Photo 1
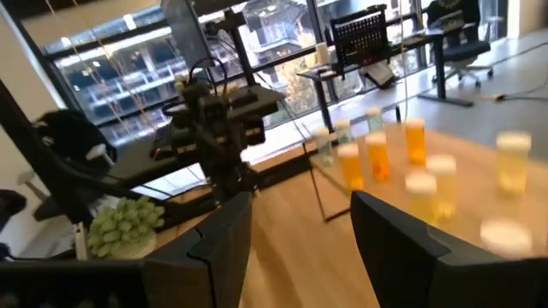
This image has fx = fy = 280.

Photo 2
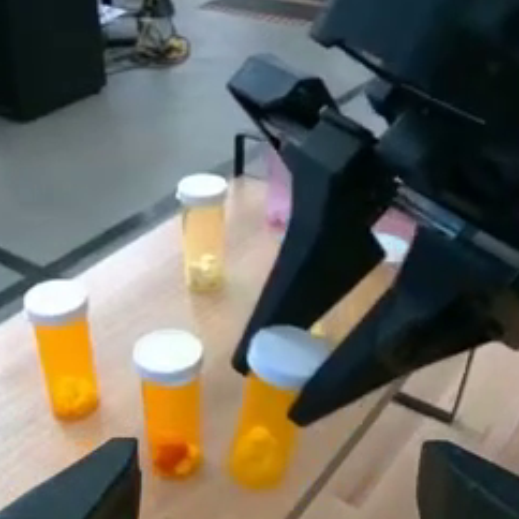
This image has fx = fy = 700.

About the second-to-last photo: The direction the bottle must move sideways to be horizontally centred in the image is left.
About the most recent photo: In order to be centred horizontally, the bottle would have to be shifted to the right.
